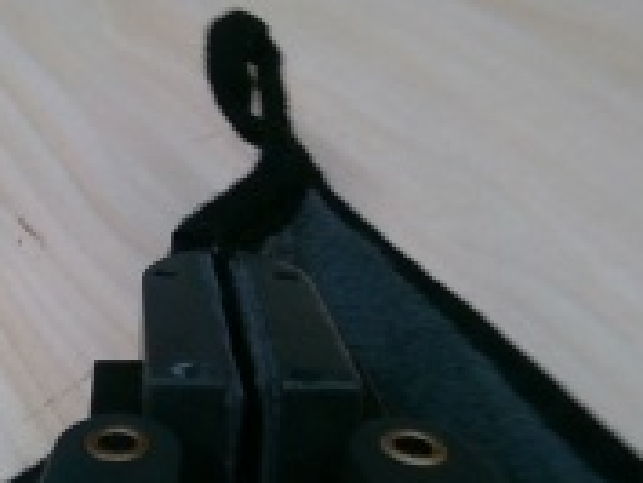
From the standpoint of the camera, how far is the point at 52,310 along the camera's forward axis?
0.172 m

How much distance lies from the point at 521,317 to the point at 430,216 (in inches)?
1.23

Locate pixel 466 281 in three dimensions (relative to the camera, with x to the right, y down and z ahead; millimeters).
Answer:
(30, 9, 183)

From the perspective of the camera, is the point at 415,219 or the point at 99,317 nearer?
the point at 99,317

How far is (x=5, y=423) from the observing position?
155 mm

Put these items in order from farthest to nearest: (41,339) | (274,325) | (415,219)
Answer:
(415,219), (41,339), (274,325)

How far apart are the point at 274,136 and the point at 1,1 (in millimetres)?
109

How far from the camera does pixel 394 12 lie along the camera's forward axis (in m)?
0.237

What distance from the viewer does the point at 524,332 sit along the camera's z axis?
0.177 meters

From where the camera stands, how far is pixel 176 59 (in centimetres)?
22.4

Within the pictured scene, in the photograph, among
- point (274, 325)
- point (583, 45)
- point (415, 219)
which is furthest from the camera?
point (583, 45)

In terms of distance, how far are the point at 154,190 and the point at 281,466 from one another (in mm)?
127

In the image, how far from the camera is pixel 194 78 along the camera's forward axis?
0.718 feet

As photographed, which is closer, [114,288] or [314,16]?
[114,288]

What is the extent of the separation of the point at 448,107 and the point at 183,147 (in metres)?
0.069

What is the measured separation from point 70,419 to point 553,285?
0.107 meters

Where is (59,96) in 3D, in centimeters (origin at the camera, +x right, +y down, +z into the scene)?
(-7.3, -4.1, 21.4)

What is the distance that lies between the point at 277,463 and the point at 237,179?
126mm

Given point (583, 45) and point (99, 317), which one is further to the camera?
point (583, 45)

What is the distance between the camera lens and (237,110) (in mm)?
211

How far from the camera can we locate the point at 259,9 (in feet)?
0.778

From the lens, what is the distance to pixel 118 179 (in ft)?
0.645

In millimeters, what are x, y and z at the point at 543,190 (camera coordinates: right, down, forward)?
(50, -12, 200)
